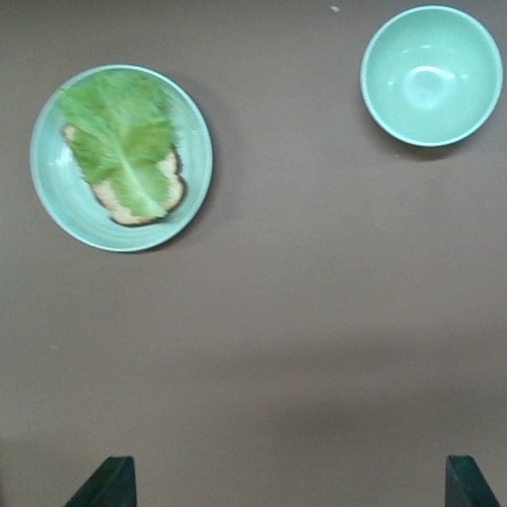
<question>Compared with the mint-green bowl near [431, 71], which side is the green plate near [65, 195] on in the image, left or right?</question>
<answer>left</answer>
<question>Does the width of the mint-green bowl near [431, 71] fall short of 320 mm? (Y/N)</question>
<answer>Y</answer>
<question>On the screen, to get to the mint-green bowl near [431, 71], which vertical direction does the green plate near [65, 195] need to take?</question>
<answer>up</answer>
